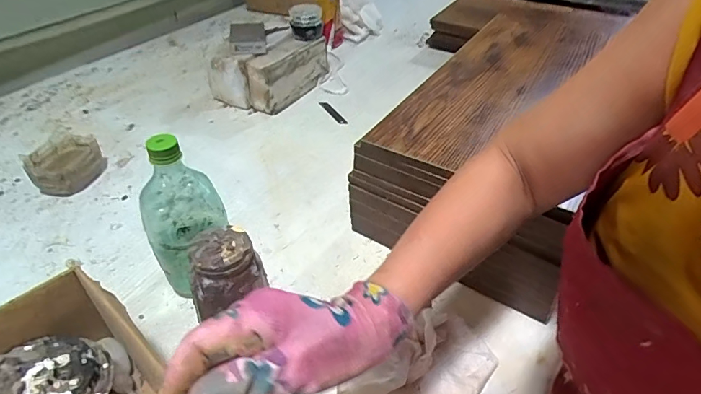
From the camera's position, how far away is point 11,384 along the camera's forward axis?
355mm

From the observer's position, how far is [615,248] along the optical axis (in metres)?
0.261

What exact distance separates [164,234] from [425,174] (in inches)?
11.66

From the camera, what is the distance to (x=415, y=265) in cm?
30.2

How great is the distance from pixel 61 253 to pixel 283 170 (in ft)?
1.124

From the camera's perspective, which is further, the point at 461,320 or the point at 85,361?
the point at 461,320

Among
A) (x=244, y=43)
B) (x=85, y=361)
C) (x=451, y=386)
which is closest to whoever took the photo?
(x=85, y=361)

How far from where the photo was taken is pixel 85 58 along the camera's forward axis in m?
1.153

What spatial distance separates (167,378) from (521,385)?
0.378 m

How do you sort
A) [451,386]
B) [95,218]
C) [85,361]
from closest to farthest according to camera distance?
[85,361] → [451,386] → [95,218]

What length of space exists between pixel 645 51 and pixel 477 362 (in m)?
0.343

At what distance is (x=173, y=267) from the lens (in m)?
0.503

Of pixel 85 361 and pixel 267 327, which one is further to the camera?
pixel 85 361

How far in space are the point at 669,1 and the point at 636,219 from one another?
12.1 cm

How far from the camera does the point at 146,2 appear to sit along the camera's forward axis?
1.168 m

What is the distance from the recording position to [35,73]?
3.352 feet

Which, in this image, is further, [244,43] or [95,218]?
[244,43]

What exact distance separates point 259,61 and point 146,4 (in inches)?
23.05

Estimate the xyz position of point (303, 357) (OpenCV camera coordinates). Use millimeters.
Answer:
(-25, 86, 231)

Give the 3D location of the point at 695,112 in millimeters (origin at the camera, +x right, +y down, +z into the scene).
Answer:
(169, -41, 211)

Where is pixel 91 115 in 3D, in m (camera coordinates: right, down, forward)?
(-0.525, -0.166, 0.874)

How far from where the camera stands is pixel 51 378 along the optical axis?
353 mm

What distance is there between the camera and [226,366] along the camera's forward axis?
8.99 inches
